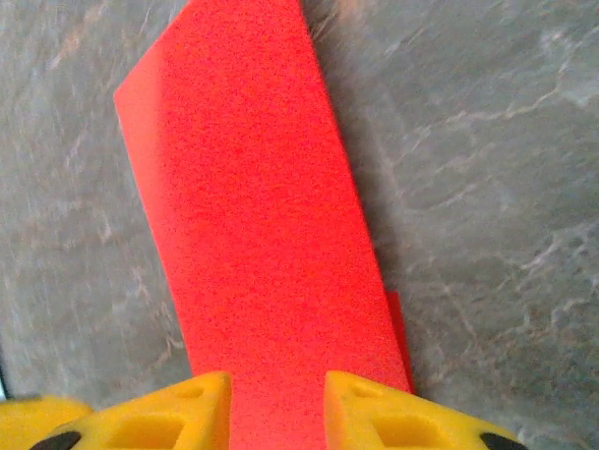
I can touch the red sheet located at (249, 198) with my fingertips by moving 1.0 cm to the left, 2.7 cm up and 5.9 cm forward.
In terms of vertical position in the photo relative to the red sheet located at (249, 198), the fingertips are further down.
